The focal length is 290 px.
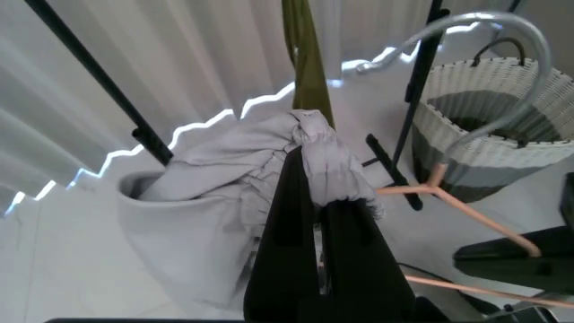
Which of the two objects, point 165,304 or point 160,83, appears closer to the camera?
point 165,304

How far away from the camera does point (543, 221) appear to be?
1.096 metres

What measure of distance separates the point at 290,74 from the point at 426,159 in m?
0.846

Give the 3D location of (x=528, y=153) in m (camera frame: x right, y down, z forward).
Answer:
(0.688, -0.027, 0.813)

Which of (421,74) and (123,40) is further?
(123,40)

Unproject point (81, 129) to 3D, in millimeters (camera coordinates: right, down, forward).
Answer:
(-970, -161, 1367)

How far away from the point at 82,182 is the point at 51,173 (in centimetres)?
14.0

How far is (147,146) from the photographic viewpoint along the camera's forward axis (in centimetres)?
64.4

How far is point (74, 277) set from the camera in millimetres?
1260

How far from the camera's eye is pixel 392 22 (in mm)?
1479

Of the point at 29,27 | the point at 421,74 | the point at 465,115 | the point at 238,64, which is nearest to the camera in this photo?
the point at 421,74

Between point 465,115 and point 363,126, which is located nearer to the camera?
point 465,115

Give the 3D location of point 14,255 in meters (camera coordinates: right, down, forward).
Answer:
(-1.278, 0.433, 1.358)

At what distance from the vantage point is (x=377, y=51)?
161.3cm

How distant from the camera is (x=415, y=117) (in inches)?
38.74

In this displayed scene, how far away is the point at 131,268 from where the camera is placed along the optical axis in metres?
1.244

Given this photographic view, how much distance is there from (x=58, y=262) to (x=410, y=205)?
157.8cm

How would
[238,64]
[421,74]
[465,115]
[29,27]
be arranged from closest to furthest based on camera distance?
[421,74]
[29,27]
[465,115]
[238,64]

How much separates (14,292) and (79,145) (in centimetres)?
69.1

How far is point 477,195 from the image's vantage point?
1.085m

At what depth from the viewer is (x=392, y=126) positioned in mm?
1419

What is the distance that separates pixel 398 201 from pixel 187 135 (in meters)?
1.122

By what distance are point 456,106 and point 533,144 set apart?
38.7 cm
